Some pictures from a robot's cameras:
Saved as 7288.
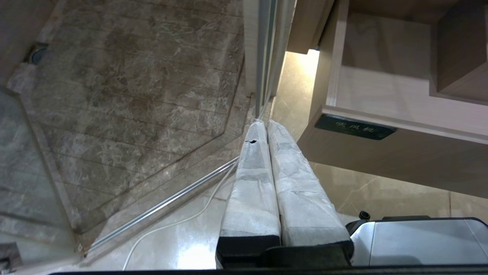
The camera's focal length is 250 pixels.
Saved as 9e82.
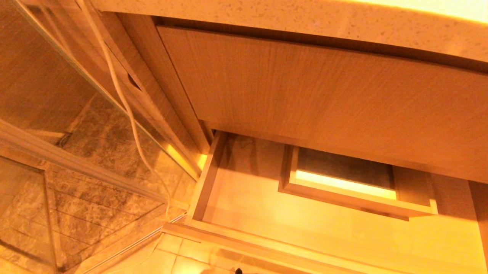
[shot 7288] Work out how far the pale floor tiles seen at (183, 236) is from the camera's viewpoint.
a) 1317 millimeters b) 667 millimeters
b
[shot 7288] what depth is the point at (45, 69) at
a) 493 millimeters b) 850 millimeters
b
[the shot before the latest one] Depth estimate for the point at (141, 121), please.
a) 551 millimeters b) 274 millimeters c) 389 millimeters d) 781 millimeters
d
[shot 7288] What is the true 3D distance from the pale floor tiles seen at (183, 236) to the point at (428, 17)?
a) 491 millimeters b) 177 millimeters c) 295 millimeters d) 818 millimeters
d
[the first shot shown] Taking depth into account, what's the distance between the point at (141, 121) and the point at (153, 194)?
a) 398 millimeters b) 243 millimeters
b
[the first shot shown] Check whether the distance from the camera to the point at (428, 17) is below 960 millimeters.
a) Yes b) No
a
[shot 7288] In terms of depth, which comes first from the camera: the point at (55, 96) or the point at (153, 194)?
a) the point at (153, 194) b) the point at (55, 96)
a
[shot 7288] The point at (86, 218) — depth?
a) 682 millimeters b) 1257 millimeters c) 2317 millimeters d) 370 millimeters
a
